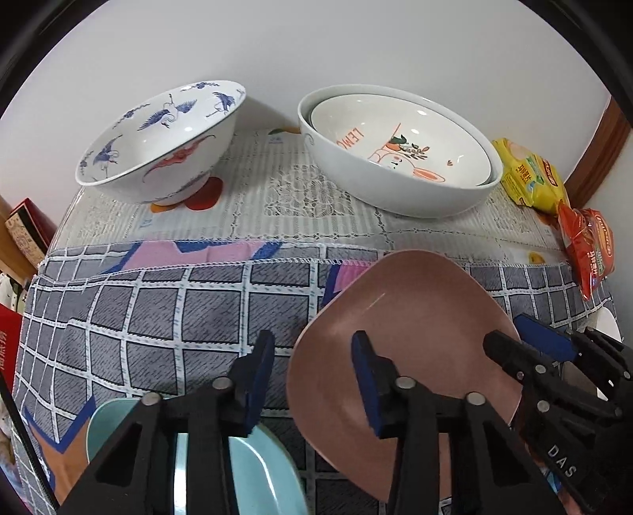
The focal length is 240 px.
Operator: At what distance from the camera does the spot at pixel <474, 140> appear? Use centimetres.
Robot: The spot at pixel <474, 140> sits about 18.8 centimetres away.
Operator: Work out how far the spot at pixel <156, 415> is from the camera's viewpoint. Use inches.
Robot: Approximately 2.1 inches.
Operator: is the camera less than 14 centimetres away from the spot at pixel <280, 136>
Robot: no
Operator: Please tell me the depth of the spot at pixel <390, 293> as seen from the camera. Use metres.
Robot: Estimated at 0.151 metres.
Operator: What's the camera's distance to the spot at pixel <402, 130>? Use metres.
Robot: The spot at pixel <402, 130> sits about 0.243 metres away.
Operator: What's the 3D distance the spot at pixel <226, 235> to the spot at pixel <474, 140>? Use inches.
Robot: About 10.6 inches apart.
